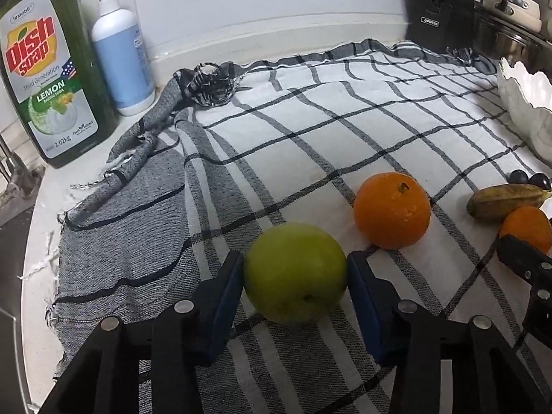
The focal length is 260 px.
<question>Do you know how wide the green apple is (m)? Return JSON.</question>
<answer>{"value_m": 0.043}</answer>
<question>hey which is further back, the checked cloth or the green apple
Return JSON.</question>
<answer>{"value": "checked cloth"}</answer>
